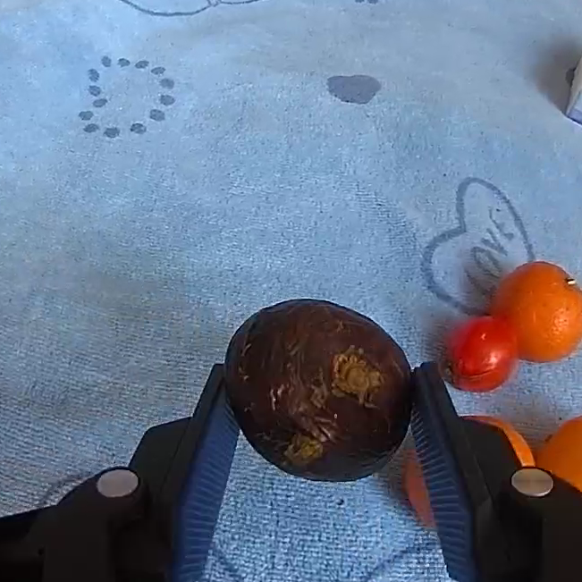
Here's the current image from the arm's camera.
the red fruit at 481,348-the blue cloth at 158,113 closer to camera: red fruit
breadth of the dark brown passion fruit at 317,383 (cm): 3.7
